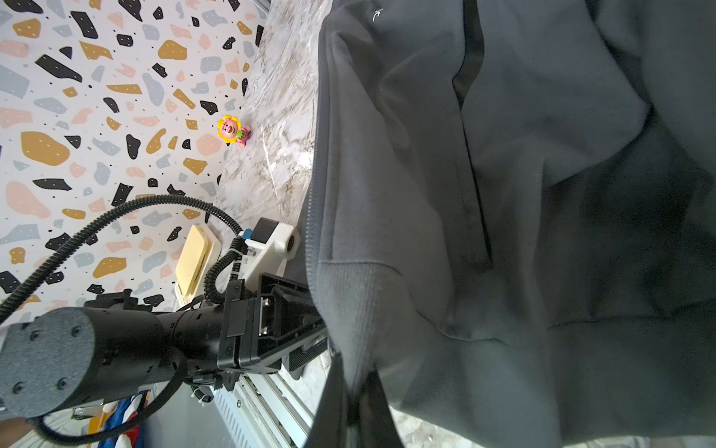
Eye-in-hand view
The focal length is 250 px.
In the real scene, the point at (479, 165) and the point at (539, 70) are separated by 6.2 cm, point to point.
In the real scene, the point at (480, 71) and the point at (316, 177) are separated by 16.3 cm, point to point.
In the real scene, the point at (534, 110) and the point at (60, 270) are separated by 85.1 cm, point to point.
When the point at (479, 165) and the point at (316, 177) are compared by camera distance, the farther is the point at (479, 165).
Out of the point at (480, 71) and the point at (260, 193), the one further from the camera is the point at (260, 193).
